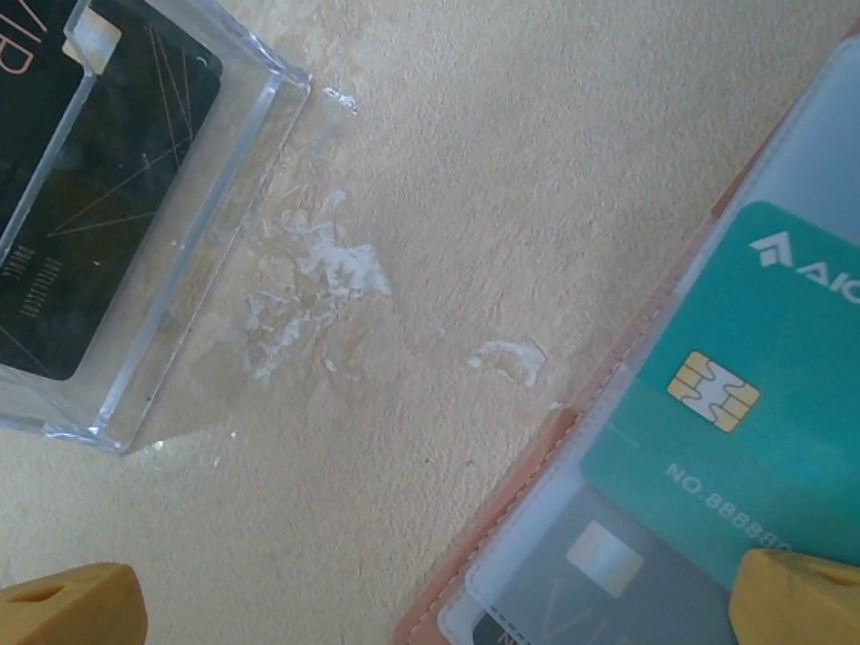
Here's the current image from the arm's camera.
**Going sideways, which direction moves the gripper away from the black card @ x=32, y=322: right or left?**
right

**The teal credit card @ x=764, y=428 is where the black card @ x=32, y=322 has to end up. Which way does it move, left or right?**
right

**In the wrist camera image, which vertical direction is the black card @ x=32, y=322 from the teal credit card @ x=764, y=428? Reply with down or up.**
up

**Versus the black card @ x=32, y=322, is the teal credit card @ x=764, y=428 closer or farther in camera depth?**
closer

